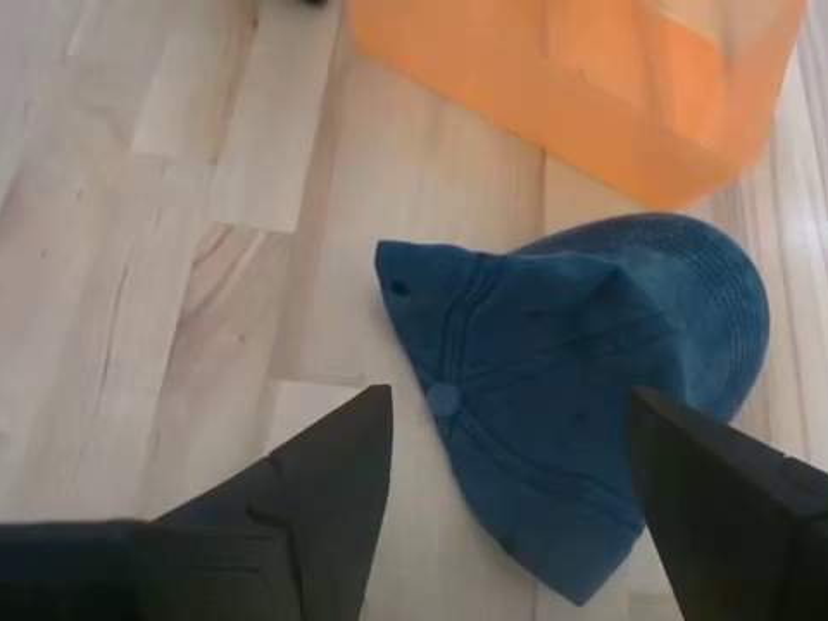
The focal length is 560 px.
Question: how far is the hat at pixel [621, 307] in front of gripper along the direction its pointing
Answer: 142 mm.

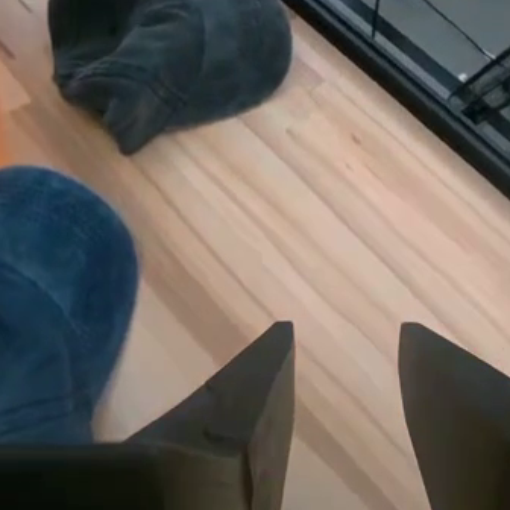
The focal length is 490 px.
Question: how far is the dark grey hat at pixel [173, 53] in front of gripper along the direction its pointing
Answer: 307 mm.

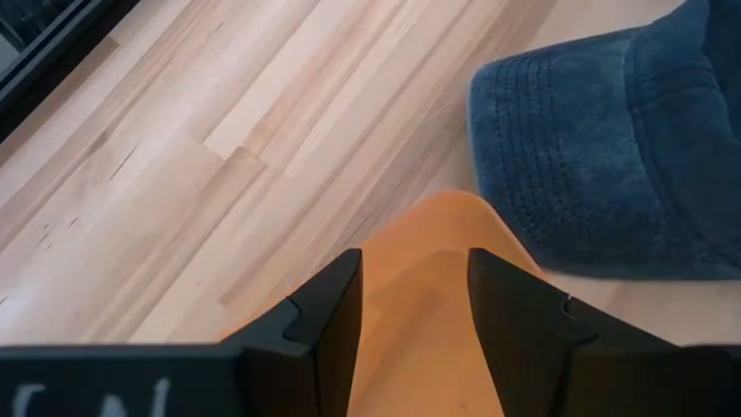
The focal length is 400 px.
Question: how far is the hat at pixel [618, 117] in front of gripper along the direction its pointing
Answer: 89 mm.

